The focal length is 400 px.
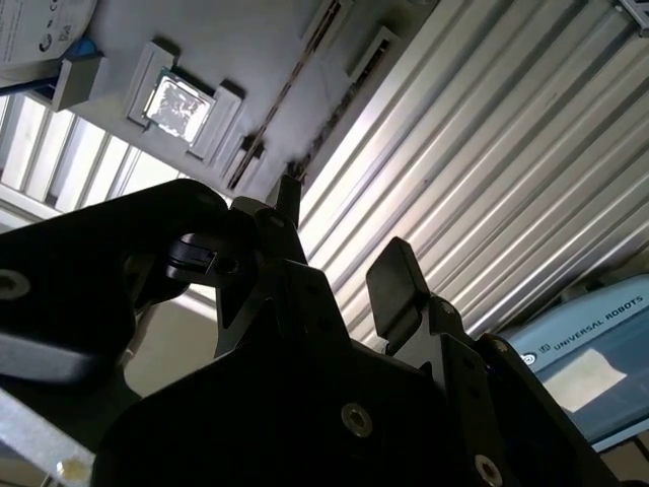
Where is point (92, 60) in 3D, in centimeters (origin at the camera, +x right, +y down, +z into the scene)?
(-14.2, -11.2, 24.4)

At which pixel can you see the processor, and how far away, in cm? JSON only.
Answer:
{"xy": [177, 101], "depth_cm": 25.8}

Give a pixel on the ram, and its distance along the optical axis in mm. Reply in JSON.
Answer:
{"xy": [295, 85], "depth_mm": 266}

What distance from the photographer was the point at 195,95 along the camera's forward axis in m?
0.26

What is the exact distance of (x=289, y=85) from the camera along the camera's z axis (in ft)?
0.87

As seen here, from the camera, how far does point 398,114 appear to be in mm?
284

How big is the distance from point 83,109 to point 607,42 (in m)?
0.35

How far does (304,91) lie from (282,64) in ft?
0.07

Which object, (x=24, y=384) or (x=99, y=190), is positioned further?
(x=99, y=190)

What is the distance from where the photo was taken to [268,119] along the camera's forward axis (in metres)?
0.27

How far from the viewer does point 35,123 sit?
282 mm

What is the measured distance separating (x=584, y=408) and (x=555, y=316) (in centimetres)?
14.4

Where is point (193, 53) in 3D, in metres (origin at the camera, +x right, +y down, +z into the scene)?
(-0.083, -0.121, 0.254)

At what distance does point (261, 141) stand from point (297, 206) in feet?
0.54

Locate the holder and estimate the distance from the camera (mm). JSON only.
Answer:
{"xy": [217, 123], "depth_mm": 268}

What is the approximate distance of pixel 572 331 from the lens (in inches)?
13.47

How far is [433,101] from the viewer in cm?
28.0

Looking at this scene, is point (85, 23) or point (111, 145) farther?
point (111, 145)

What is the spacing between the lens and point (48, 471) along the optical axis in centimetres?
6.0

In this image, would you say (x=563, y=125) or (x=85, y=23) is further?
(x=563, y=125)
